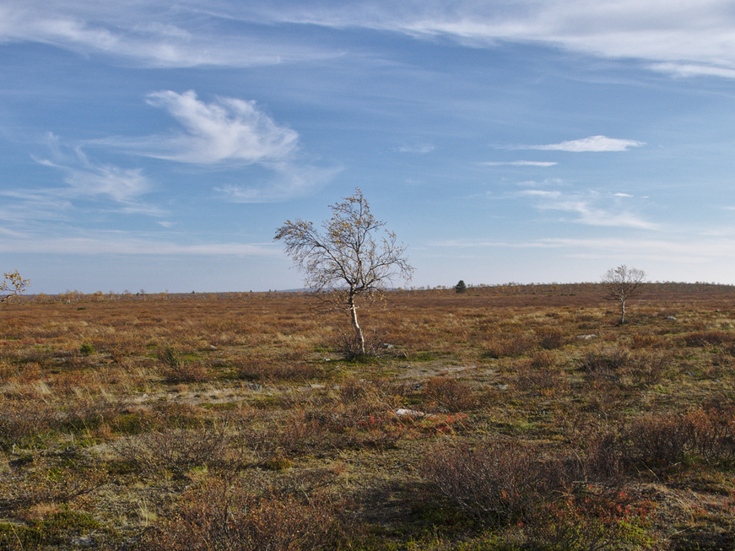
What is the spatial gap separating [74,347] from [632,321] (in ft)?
109

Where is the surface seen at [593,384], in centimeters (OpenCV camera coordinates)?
(608, 296, 1392)

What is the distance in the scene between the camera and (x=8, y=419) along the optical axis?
9.12m

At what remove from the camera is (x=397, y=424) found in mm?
10074

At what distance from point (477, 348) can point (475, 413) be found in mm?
11239

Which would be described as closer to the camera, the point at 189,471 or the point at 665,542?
the point at 665,542

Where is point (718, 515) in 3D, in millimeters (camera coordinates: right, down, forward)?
(4174, 2885, 6352)

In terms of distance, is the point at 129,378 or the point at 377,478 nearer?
the point at 377,478

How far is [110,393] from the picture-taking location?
42.3 ft

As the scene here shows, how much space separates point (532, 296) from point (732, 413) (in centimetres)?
7056

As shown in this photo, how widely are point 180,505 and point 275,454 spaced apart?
2395 millimetres

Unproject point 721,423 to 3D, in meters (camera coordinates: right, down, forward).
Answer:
(6.36, 2.67, 9.52)

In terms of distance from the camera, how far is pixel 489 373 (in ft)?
54.2

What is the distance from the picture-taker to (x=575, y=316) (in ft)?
125

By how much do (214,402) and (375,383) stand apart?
4.55 meters

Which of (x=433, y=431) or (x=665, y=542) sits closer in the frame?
(x=665, y=542)

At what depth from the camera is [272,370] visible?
1636 cm

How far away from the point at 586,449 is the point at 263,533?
549 centimetres

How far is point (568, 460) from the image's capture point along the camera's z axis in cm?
759

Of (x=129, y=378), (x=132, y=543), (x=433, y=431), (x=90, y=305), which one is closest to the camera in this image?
(x=132, y=543)

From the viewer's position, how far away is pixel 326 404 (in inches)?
461

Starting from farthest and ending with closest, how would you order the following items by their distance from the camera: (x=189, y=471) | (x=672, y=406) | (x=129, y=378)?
(x=129, y=378)
(x=672, y=406)
(x=189, y=471)

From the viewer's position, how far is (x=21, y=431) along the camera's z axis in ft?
28.9
